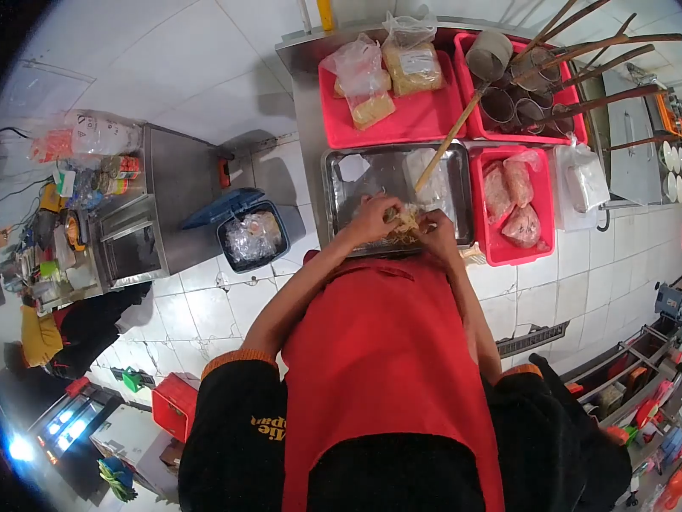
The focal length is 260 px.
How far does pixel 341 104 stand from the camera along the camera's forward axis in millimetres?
610

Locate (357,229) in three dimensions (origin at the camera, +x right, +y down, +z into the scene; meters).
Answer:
(0.033, -0.054, 0.543)

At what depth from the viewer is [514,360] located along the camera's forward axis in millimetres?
1632

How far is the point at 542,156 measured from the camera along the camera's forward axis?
50.5 cm

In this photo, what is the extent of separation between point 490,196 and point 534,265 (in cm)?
129.9

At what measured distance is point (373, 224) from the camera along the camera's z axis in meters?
0.554

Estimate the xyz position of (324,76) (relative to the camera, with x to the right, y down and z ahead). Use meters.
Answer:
(-0.057, -0.468, 0.568)

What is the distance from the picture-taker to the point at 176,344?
1839 mm

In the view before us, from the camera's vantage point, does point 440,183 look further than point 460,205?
No

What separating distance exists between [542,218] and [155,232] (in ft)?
4.200

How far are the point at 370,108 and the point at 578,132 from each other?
608 millimetres

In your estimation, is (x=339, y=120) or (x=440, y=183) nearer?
(x=440, y=183)

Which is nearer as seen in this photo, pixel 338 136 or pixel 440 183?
pixel 440 183

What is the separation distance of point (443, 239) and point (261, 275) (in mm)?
1354

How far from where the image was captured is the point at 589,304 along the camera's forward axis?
147.8 cm

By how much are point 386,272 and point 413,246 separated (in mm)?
252

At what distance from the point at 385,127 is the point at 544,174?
1.486 feet

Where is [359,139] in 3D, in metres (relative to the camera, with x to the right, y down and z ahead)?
(0.045, -0.309, 0.650)

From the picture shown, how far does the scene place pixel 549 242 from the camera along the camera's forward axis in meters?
0.556

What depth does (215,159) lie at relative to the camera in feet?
4.222

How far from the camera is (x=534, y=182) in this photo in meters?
0.564
